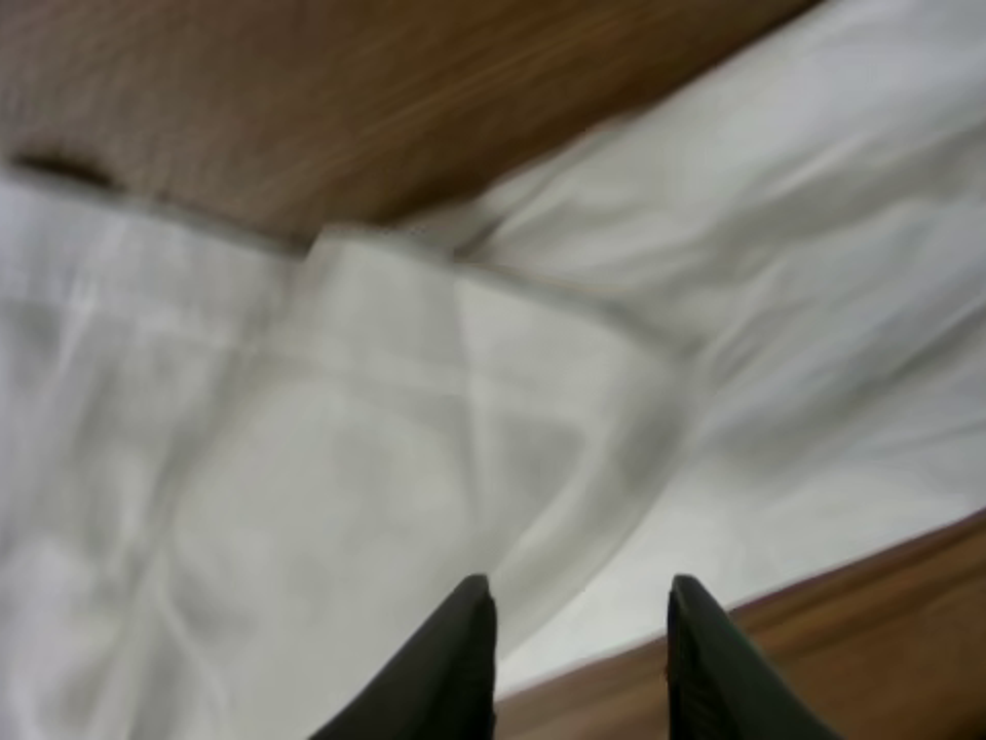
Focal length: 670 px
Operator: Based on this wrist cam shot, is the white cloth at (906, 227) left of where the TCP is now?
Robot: Nope
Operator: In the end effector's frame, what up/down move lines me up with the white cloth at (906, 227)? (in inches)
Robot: For the arm to point straight at the white cloth at (906, 227), its up/down shift in the tool frame is 1.3 inches up.
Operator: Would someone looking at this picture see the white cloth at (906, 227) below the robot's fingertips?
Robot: Nope.
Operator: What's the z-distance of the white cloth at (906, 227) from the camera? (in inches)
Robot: The white cloth at (906, 227) appears at a camera distance of 6.5 inches.
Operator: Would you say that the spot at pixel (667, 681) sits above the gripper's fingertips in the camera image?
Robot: Nope.
